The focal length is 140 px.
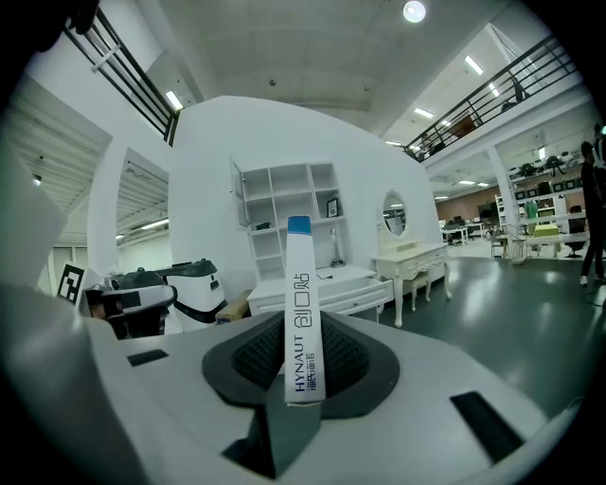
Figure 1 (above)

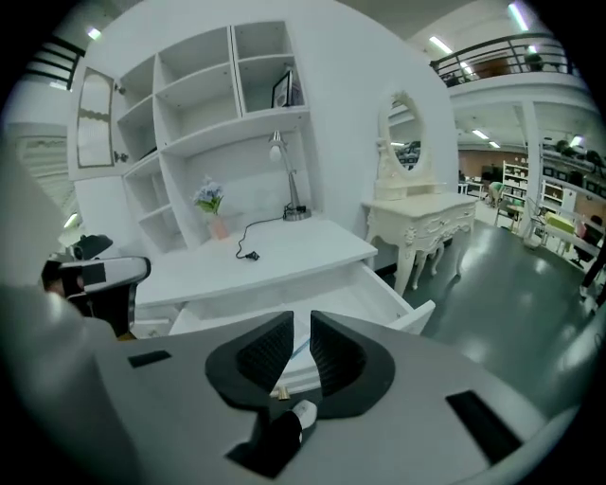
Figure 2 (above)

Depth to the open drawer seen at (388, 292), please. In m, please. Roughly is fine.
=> ~0.3 m
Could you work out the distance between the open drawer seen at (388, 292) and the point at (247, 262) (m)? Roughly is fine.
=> ~0.4 m
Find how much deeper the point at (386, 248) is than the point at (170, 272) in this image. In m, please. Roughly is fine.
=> ~0.7 m
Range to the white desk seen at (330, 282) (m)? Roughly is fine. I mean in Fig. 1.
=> ~1.0 m
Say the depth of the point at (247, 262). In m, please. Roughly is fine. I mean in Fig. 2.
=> ~0.4 m
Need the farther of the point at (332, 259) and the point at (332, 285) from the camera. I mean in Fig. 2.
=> the point at (332, 285)
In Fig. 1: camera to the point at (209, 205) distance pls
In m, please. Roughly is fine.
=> ~1.4 m
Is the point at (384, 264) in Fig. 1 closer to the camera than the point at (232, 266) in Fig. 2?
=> no
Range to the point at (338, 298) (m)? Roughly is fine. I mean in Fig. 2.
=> ~0.4 m
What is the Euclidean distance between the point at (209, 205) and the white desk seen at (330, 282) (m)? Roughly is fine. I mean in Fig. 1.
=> ~1.5 m
